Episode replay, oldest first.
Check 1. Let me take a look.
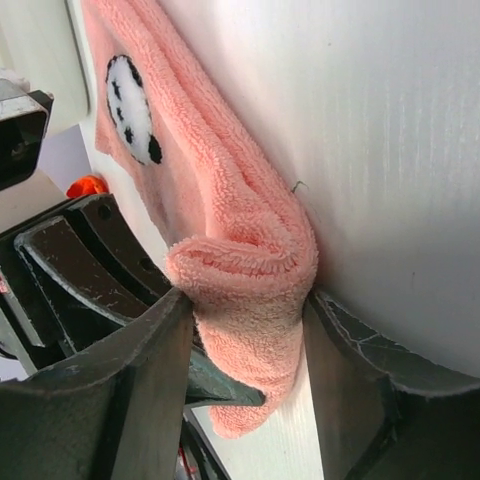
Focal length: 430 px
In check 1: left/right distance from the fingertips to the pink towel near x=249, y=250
0.1 cm right, roughly.
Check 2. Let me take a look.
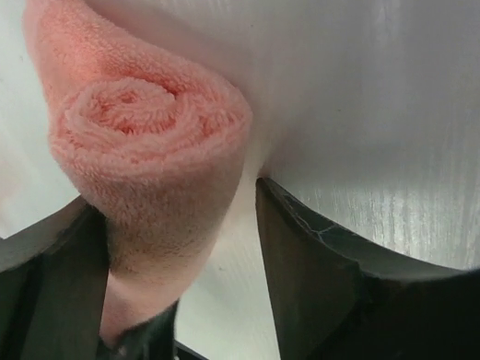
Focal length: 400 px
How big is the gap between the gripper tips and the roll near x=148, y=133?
Approximately 4.2 cm.
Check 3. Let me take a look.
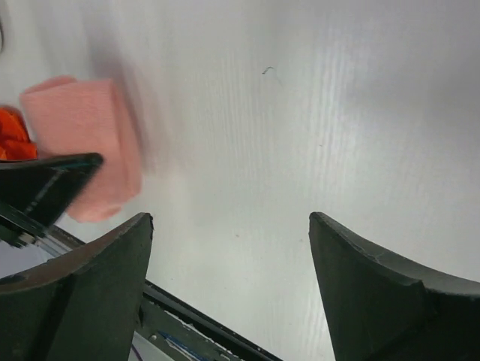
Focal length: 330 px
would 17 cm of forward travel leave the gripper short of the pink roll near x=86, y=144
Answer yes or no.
No.
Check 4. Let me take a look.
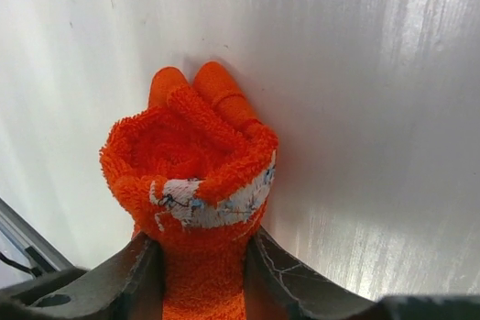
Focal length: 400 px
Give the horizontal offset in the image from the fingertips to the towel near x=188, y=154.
Looks like 0.5 cm left.
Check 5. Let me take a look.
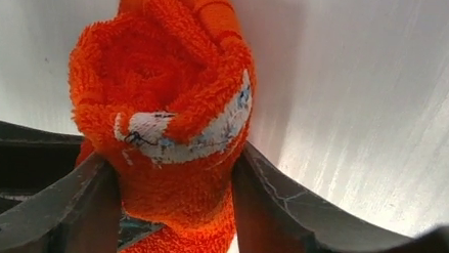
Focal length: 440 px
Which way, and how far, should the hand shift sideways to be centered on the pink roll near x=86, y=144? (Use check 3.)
13.3 cm left, approximately.
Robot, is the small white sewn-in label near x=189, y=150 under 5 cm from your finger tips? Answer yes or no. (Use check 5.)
Yes.
